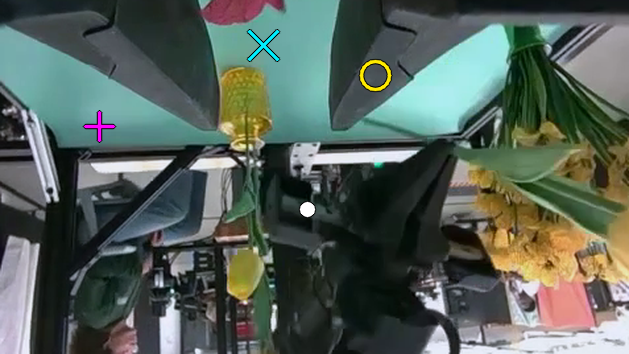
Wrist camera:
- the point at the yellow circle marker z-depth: 7 centimeters
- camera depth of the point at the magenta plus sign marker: 69 centimeters
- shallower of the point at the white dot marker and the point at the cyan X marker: the point at the white dot marker
